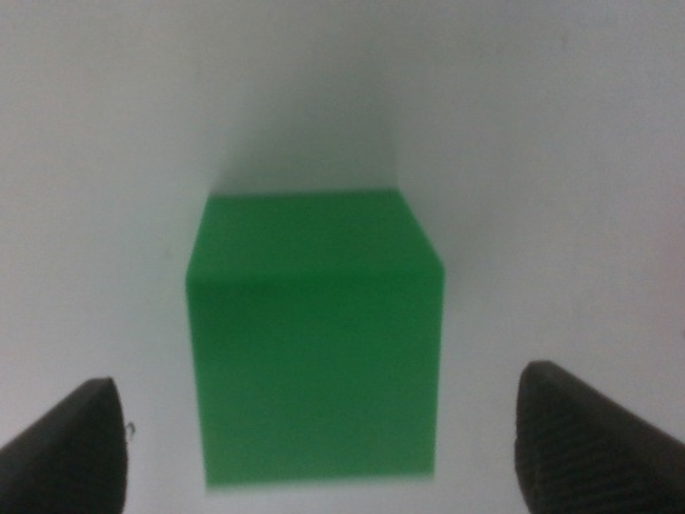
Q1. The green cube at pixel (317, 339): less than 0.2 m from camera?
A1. yes

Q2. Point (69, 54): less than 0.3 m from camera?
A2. yes

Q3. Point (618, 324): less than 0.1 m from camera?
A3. no

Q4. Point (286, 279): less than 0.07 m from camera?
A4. no

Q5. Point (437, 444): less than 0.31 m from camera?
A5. yes

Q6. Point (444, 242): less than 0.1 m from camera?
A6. no

